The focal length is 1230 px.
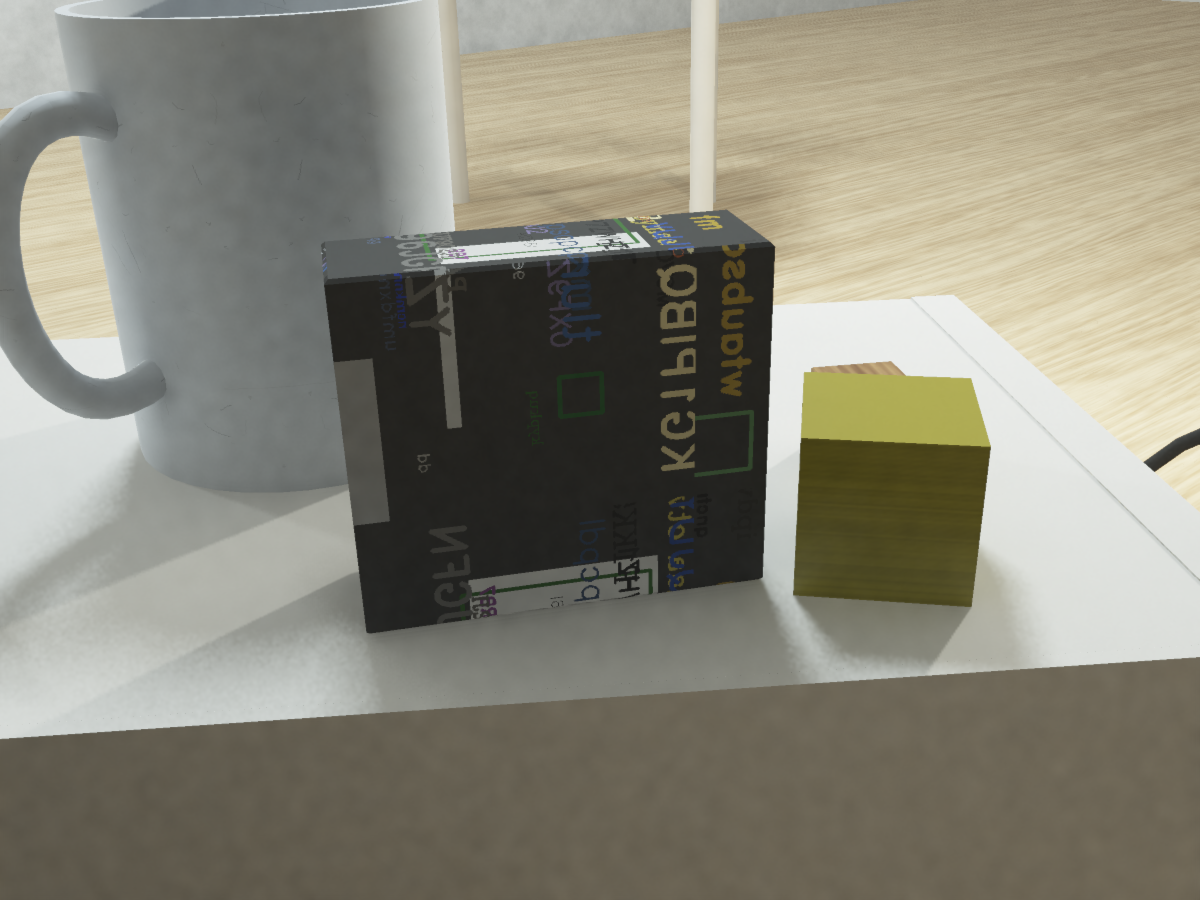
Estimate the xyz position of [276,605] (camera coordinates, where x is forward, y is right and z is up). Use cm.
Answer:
(26.2, -6.9, -3.3)

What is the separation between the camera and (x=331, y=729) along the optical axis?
228 millimetres

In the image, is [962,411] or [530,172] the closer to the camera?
[962,411]

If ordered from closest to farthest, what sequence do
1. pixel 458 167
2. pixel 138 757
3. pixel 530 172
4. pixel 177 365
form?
pixel 138 757
pixel 177 365
pixel 458 167
pixel 530 172

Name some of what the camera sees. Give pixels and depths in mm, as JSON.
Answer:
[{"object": "block", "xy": [890, 488], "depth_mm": 247}, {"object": "box", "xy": [552, 412], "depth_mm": 240}]

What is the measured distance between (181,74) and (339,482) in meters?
0.10

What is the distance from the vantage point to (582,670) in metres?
0.24

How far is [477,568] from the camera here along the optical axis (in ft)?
0.82

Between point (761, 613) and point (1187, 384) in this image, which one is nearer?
point (761, 613)

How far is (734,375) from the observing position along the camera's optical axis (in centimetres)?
24.5

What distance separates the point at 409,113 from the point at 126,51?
0.210ft

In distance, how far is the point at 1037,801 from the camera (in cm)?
24.9

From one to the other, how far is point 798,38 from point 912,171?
6.167ft

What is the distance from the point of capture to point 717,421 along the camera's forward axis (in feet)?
0.81

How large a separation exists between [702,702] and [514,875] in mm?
54

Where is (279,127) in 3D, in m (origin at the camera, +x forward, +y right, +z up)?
(0.275, -0.072, 0.072)

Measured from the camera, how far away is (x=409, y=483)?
9.41 inches

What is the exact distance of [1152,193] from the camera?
72.68 inches
